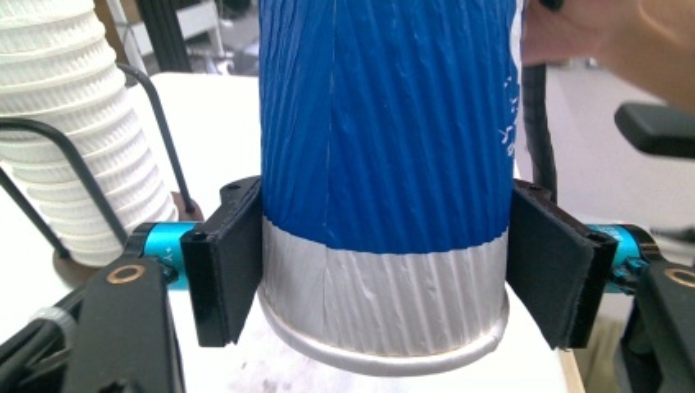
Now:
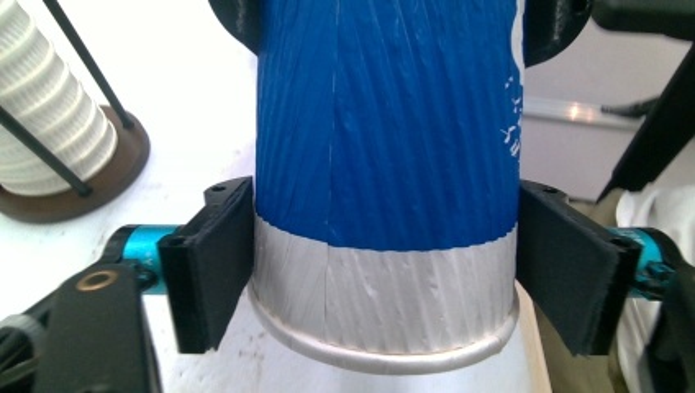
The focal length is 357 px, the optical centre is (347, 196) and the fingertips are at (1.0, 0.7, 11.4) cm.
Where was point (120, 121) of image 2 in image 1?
[184, 206]
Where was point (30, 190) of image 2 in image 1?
[93, 261]
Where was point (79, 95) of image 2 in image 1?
[157, 182]
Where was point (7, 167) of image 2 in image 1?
[82, 238]
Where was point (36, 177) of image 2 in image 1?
[103, 249]
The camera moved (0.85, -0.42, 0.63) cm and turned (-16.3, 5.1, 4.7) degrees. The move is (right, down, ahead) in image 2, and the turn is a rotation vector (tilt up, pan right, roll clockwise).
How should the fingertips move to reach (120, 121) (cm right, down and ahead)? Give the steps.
Match in image 1: (184, 206)
Lens distortion: small, but there's too little parallax to triangulate reliably
Estimated depth ≈ 27.7 cm
Right of the camera ≈ -17.8 cm
Down from the camera ≈ -5.8 cm
From the fingertips = (right, down, depth) - fingertips = (-17.8, -5.8, 27.7) - (1.0, 0.7, 11.4) = (-18.8, -6.5, 16.3) cm
Would closing now pinch that exact spot? no
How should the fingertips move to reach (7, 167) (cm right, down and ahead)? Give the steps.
Match in image 1: (82, 238)
Lens distortion: small
Corrected for the turn = (82, 238) rotated by (16.3, -5.1, -4.7) degrees = (30, 160)
Parallax in x = 30 - 7 = 23 px
Pixels from centre = 30 - 347 = -317 px
Depth = (focal length · move right - pixels from centre · move ahead) / parallax = (357 · 0.85 - (-317) · 0.63) / 23 = (303.45 - (-199.71)) / 23 = 503.16 / 23 = 21.9 cm
Right of the camera ≈ -21.1 cm
Down from the camera ≈ -1.8 cm
From the fingertips = (right, down, depth) - fingertips = (-21.1, -1.8, 21.9) - (1.0, 0.7, 11.4) = (-22.1, -2.5, 10.5) cm
Would closing now pinch that exact spot? no
